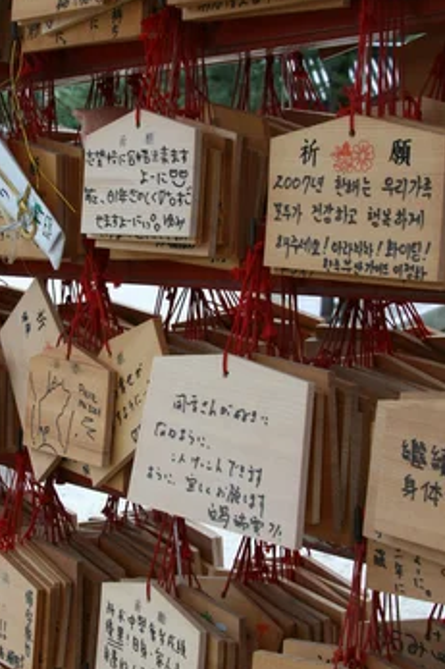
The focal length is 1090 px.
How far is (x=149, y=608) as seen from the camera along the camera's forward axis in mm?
1227

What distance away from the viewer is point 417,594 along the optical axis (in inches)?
38.0

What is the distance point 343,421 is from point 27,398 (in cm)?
46

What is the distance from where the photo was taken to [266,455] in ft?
3.40

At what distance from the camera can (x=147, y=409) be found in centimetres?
114

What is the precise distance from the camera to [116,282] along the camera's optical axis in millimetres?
1352

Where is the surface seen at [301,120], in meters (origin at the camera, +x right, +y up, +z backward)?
(0.09, 0.25, -1.24)

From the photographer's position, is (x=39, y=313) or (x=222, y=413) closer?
(x=222, y=413)

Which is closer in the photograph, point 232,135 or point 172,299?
point 232,135

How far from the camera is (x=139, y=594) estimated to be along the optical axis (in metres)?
1.24

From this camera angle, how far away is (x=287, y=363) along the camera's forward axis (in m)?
1.05

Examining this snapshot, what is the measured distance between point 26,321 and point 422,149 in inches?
25.2

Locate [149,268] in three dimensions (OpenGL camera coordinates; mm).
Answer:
(-89, 80, -1313)

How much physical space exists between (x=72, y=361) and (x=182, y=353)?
6.1 inches

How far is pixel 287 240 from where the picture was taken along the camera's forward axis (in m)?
1.02

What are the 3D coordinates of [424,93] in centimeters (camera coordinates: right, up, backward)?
(21, 25, -112)

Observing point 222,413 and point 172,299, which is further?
point 172,299

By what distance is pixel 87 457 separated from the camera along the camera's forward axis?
1.27 m

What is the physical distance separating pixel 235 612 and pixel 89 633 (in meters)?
0.29

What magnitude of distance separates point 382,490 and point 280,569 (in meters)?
0.43

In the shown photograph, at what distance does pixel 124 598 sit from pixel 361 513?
1.13ft
